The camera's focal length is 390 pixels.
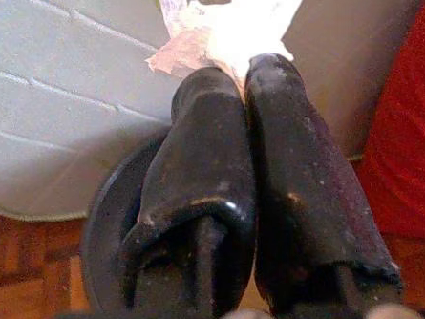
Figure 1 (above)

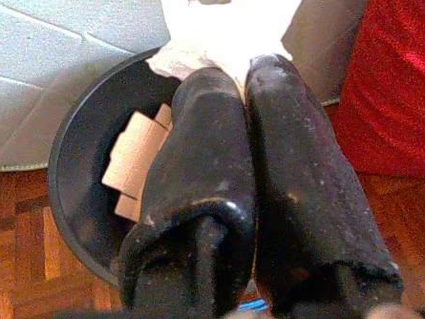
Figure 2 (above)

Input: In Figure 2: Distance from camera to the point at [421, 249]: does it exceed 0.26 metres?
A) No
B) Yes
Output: B)
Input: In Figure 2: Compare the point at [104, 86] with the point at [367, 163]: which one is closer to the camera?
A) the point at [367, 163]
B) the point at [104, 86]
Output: B)
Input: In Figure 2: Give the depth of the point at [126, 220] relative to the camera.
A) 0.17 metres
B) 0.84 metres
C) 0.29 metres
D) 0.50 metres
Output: D)
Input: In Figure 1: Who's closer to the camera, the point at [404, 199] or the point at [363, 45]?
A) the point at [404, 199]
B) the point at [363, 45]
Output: B)
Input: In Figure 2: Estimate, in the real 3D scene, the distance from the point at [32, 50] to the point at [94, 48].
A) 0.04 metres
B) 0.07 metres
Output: B)
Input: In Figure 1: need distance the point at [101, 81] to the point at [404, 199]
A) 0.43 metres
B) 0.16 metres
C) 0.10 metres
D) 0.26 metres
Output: A)
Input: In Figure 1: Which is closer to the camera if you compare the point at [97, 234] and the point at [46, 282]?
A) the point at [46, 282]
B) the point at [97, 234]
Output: B)
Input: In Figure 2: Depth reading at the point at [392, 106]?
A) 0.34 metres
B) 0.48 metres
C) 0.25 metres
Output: B)
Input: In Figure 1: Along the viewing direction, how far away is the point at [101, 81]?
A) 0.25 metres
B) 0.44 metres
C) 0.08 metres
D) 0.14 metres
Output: B)
